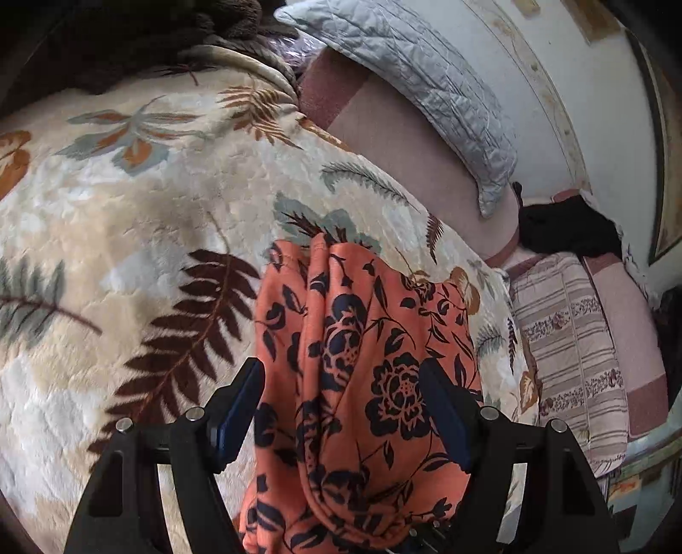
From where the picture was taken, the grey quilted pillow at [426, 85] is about 32.7 centimeters away.
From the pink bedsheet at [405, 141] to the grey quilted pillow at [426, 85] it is 14.5 centimeters.
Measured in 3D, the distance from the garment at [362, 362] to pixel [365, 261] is 8.4 centimeters.
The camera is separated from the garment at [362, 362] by 16.6 centimeters.
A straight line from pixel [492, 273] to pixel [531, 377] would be 35.8 centimeters long.
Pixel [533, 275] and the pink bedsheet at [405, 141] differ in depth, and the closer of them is the pink bedsheet at [405, 141].
